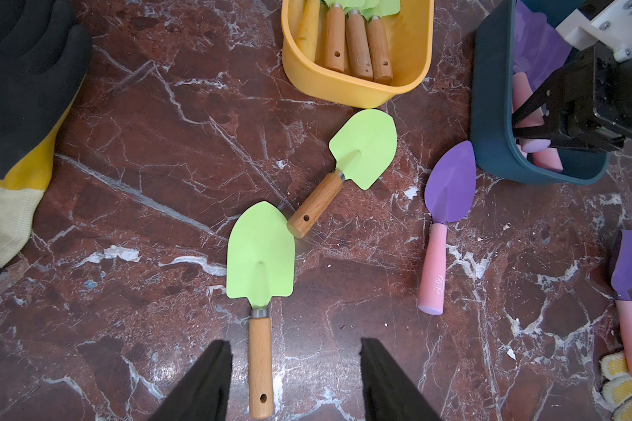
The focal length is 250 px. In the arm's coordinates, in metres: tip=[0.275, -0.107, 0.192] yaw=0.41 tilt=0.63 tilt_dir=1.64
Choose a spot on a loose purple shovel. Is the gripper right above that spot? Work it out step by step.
Loose purple shovel: at (448, 182)
Where the gripper would land: (254, 282)
Error right in the picture ≈ 0.251 m
Error up in the picture ≈ 0.113 m
Picture right, in the arm's axes = (cos(yaw), sin(yaw)) = (cos(0.41), sin(0.41)) = (0.917, 0.399)
Picture up, in the arm's axes = (-sin(yaw), cos(yaw)) = (-0.399, 0.917)
Move = error right × picture right + error up × picture up = 0.251 × (0.917, 0.399) + 0.113 × (-0.399, 0.917) = (0.185, 0.204) m
Goal = tip + move = (0.275, -0.107) + (0.185, 0.204) = (0.460, 0.097) m
Distance to move = √(0.185² + 0.204²) = 0.275 m
Lined up (within 0.02 m)? 0.275 ≥ 0.02, so no
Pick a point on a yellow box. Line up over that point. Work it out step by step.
Yellow box: at (325, 88)
Where the gripper would land: (254, 282)
Error right in the picture ≈ 0.070 m
Error up in the picture ≈ 0.193 m
Picture right, in the arm's axes = (cos(yaw), sin(yaw)) = (cos(0.41), sin(0.41)) = (0.917, 0.399)
Picture up, in the arm's axes = (-sin(yaw), cos(yaw)) = (-0.399, 0.917)
Move = error right × picture right + error up × picture up = 0.070 × (0.917, 0.399) + 0.193 × (-0.399, 0.917) = (-0.013, 0.205) m
Goal = tip + move = (0.275, -0.107) + (-0.013, 0.205) = (0.262, 0.098) m
Distance to move = √((-0.013)² + 0.205²) = 0.205 m
Lined up before moving (within 0.02 m)? 0.205 ≥ 0.02, so no
